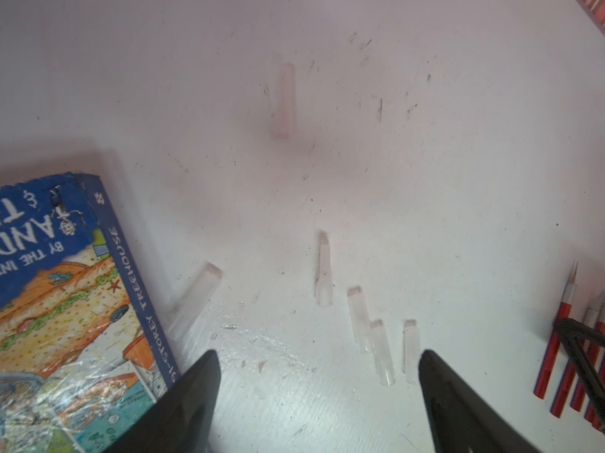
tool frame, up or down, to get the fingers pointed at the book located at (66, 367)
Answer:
Down
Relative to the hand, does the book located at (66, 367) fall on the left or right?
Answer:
Left
